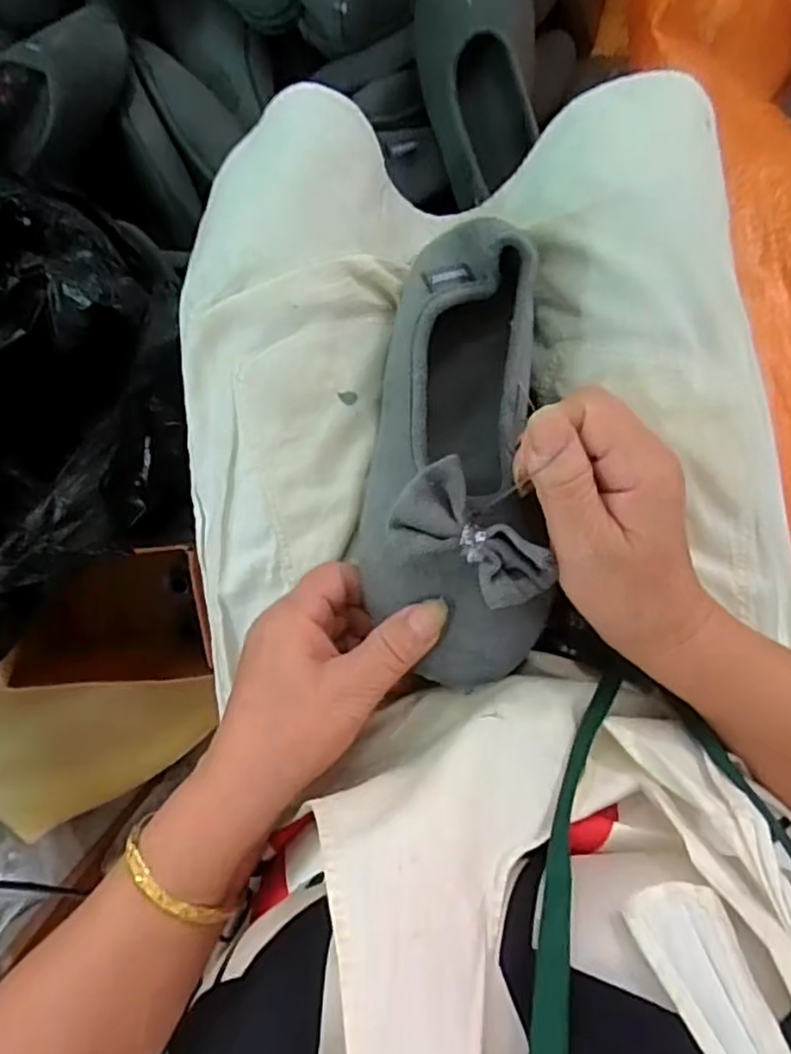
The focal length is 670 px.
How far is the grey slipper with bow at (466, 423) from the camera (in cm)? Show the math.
Edge pixels: (439, 235), (469, 689)
True size ≈ 22.5 cm
Size in pixels = √((469 − 439)² + (689 − 235)²) = 455 px
Distance from the camera = focal length × true size ÷ size in pixels = 670 × 22.5 ÷ 455 = 33.1 cm
